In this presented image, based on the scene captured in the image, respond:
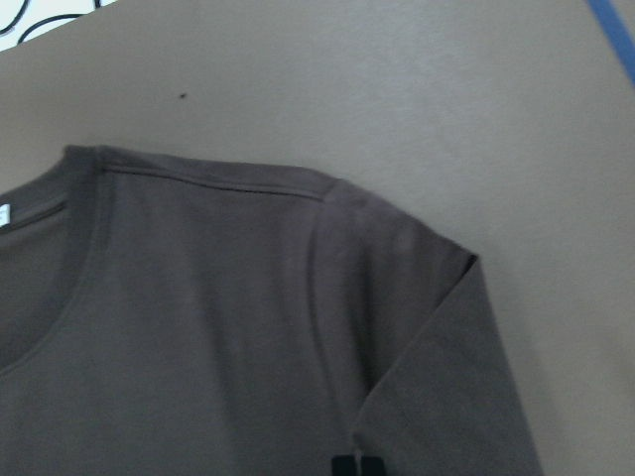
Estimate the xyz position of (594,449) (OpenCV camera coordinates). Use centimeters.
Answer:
(12.6, 9.7, 20.8)

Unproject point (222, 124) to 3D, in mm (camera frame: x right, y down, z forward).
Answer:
(-58, -67, 275)

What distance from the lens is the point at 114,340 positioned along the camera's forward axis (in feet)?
0.844

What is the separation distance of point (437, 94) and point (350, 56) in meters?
0.056

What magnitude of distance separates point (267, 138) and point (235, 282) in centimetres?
8.5

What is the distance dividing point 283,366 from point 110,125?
0.608 ft

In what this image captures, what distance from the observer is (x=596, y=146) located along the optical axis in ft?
0.766

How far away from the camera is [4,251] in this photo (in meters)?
0.287

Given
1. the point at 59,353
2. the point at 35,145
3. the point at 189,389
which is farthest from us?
the point at 35,145

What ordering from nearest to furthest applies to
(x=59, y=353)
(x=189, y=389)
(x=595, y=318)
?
(x=595, y=318) < (x=189, y=389) < (x=59, y=353)

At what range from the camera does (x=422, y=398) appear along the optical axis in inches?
7.59

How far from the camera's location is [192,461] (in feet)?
0.761

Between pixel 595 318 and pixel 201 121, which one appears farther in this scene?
pixel 201 121

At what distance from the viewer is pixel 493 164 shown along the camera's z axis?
24.1 centimetres

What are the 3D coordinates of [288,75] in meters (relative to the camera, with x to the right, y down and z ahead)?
(-0.018, -0.096, 0.274)

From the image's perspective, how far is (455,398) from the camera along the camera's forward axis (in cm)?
19.3

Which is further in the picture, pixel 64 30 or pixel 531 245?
pixel 64 30

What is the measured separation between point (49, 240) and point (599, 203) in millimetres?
312

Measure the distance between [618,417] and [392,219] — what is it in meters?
0.139

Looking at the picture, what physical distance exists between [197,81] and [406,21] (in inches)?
5.14

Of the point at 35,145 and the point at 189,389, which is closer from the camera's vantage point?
the point at 189,389

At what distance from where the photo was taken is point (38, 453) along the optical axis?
24.8 centimetres

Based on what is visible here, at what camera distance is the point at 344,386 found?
0.229 metres
